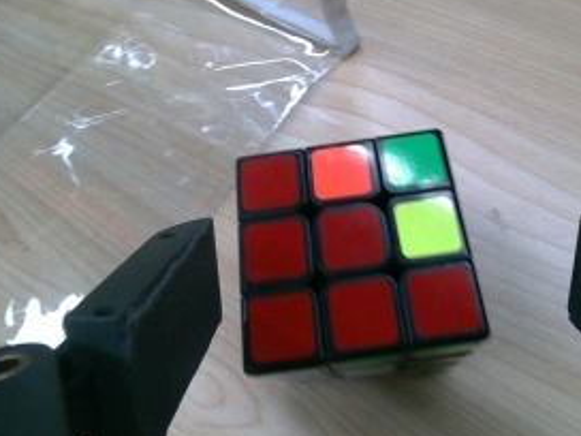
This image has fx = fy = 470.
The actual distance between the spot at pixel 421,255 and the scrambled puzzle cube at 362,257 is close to 0.6 inches.
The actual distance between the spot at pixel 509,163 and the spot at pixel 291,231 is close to 4.0 inches.
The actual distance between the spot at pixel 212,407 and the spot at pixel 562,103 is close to 6.9 inches.
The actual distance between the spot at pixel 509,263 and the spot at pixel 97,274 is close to 5.9 inches.
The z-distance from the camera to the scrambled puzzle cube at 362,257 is 4.4 inches.
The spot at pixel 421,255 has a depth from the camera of 4.3 inches.
